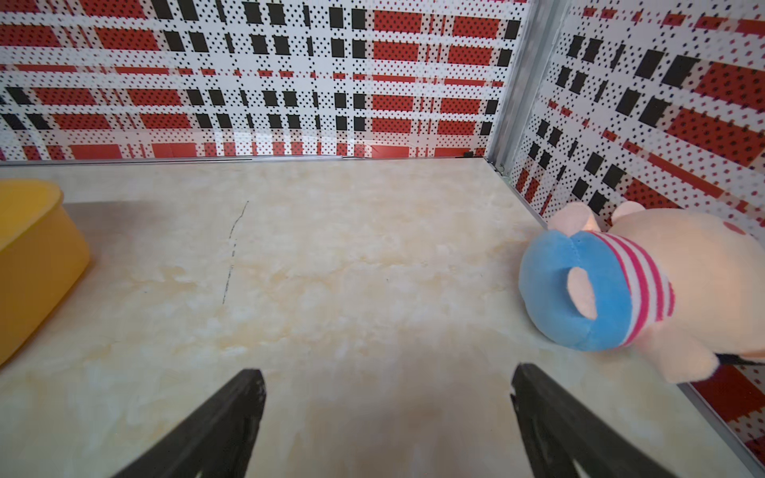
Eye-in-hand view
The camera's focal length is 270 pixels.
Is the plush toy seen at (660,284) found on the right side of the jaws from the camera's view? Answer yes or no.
yes
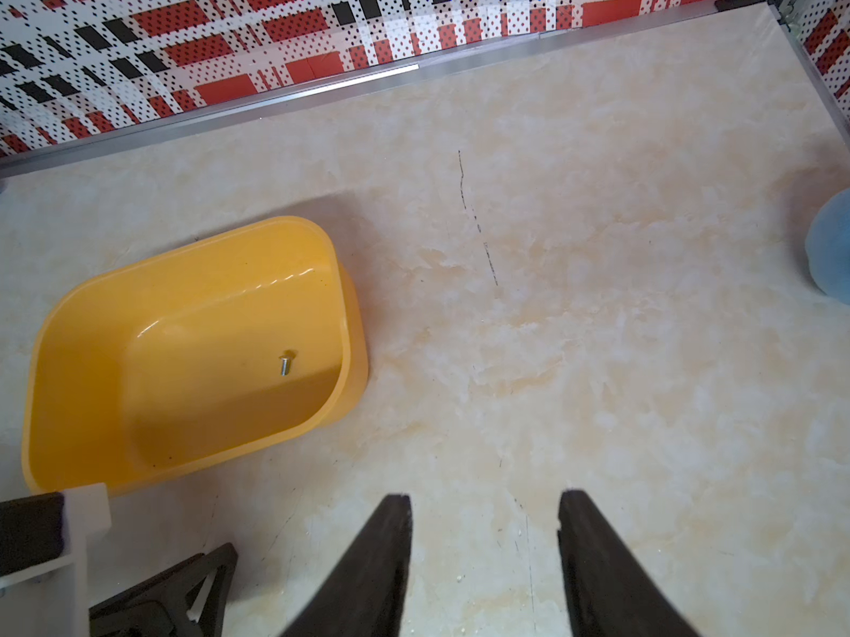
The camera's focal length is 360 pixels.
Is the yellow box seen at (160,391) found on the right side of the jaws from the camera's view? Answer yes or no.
no
